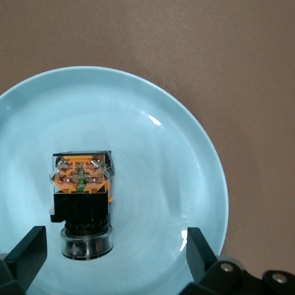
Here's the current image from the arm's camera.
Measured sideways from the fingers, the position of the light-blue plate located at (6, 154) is 3 in to the left.
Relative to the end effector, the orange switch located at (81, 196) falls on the left.
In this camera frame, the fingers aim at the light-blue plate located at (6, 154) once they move up.
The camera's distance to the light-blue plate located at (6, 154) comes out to 7 in.
